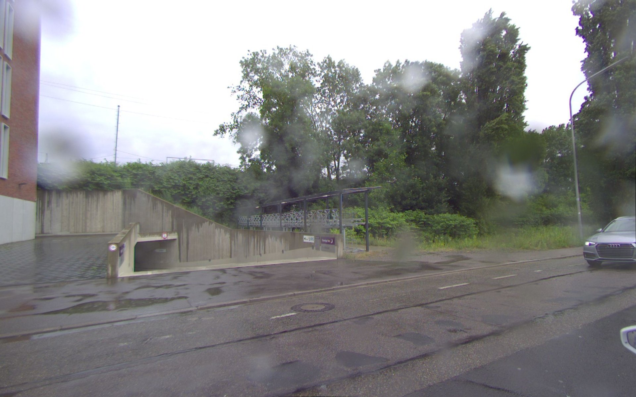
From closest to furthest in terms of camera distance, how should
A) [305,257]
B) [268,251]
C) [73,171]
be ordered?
[305,257] → [268,251] → [73,171]

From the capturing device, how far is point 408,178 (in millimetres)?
37449

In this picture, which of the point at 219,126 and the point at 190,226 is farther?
the point at 219,126

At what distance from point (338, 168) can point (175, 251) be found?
84.3 feet

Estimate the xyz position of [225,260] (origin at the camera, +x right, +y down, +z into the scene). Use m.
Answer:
(-8.49, 5.09, 29.16)

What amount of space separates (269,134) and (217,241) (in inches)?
431

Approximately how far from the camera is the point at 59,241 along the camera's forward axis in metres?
30.5

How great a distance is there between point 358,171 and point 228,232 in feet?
56.8

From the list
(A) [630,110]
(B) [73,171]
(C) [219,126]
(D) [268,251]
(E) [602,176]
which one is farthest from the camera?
(C) [219,126]

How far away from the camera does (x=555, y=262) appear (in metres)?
10.1

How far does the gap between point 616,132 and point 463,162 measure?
1489 centimetres

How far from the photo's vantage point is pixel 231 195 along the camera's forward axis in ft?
122

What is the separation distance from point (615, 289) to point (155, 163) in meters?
40.3

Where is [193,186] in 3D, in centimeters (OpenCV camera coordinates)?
(-1425, -160, 3664)

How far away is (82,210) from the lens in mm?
31469

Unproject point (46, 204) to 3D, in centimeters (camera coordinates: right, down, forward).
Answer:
(-2540, 37, 3026)

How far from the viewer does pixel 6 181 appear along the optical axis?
19057 millimetres

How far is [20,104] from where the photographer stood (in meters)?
21.0

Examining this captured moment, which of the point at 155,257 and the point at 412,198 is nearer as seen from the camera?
the point at 155,257

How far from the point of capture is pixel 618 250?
31.2 ft

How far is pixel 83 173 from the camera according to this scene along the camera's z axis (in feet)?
104

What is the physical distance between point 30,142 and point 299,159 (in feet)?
69.3

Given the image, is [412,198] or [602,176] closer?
[602,176]
